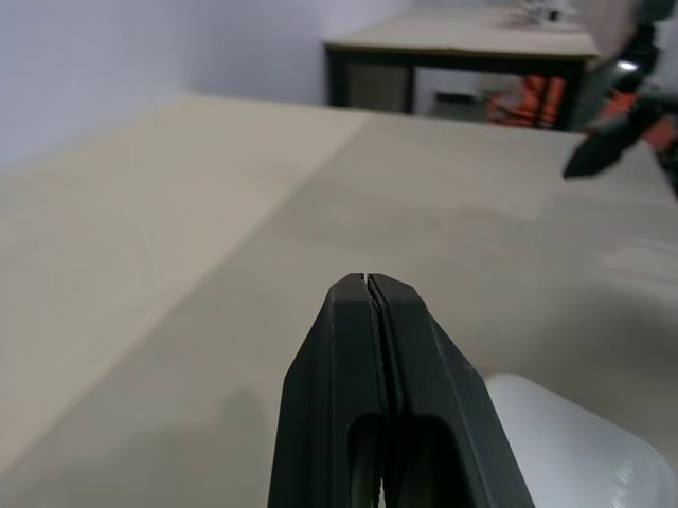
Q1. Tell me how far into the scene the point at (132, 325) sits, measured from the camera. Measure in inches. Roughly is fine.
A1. 12 in

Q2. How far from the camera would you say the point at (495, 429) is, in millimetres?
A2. 61 mm

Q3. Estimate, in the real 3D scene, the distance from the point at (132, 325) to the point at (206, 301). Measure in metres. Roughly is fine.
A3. 0.06 m

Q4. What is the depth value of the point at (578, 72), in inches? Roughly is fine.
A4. 36 in

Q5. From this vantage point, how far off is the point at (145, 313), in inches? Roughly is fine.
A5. 13 in

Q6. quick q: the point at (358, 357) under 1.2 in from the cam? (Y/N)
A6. N

